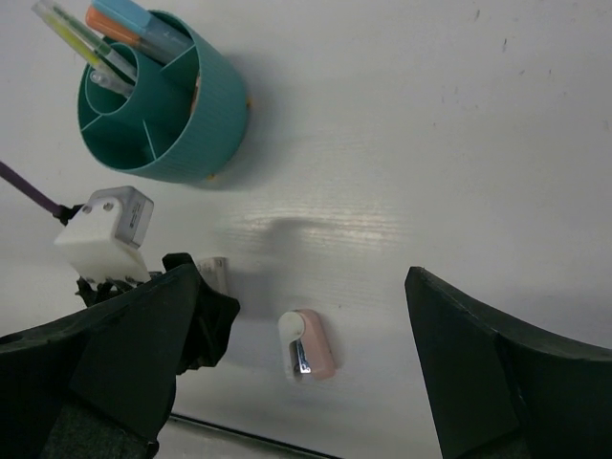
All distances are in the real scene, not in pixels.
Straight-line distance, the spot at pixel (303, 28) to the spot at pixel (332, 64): 2.2 inches.
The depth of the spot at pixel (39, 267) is 20.0 inches.
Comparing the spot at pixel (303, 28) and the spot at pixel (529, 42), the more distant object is the spot at pixel (303, 28).
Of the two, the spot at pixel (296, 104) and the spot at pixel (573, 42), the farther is the spot at pixel (296, 104).
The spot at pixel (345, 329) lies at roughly 13.6 inches from the camera.
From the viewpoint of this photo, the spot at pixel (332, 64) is 14.5 inches away.
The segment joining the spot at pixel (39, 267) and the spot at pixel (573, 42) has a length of 25.6 inches.
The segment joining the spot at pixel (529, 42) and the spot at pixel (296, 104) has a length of 8.3 inches.
